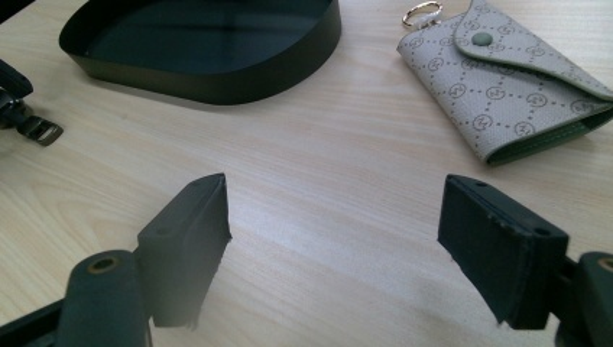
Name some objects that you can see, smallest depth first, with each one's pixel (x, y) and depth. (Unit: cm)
- gray patterned wallet: [512, 96], 15.5 cm
- black oval tray: [204, 51], 28.3 cm

